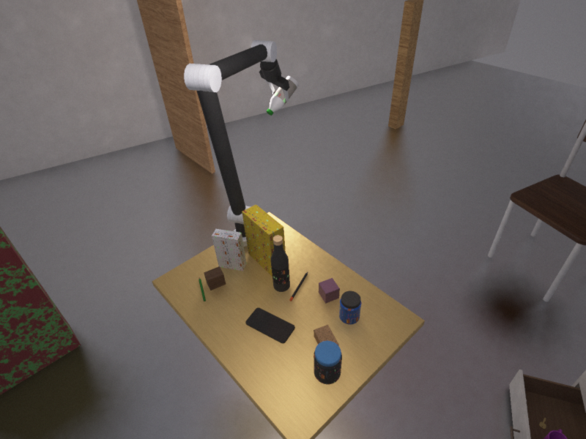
Prompt: Let me check the distance from the bottle at 280,97 to the jar at 327,362. Measure in centimetres. Number only.
Response: 113

Prompt: depth from camera for the jar at 327,362
Measure in centimetres. Number only.
Response: 105

Prompt: How distant is the block at 329,290 from the spot at 240,265? Measure in centimetres. Number only.
Response: 35

Prompt: How far from the spot at 242,248 is the spot at 186,69? Measure in centimetres. Number only.
Response: 63

